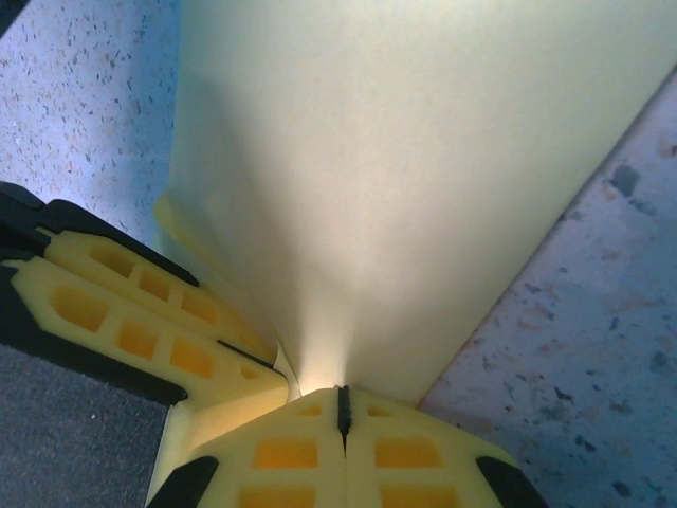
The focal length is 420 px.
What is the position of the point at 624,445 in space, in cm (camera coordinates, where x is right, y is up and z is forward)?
(4.4, -2.9, 6.3)

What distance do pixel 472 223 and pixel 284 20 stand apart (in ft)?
0.191

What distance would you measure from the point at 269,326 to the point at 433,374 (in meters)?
0.046

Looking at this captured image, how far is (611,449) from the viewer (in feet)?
0.210

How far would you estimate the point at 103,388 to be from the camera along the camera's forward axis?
0.210 ft

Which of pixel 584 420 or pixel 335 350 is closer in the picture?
pixel 584 420

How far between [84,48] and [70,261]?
104 mm

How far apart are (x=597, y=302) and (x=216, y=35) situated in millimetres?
99

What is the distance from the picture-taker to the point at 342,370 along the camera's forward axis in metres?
0.094

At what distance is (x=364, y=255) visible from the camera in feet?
0.278

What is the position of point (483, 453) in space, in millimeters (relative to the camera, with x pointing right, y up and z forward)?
(22, -30, 63)

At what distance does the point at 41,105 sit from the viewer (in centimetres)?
17.7

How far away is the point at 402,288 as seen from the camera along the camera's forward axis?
0.081 m

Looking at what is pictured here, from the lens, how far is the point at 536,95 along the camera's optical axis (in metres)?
0.061

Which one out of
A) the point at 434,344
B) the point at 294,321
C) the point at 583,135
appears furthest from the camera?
the point at 294,321

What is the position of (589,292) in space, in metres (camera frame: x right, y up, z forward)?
(0.038, -0.005, 0.062)

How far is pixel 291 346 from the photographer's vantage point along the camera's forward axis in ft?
0.342

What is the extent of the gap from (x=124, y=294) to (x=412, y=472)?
0.222 feet

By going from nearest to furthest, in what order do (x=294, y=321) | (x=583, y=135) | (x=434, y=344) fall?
(x=583, y=135)
(x=434, y=344)
(x=294, y=321)

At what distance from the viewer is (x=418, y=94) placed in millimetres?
72

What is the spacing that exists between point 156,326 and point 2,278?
0.089 ft

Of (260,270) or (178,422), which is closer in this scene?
(178,422)
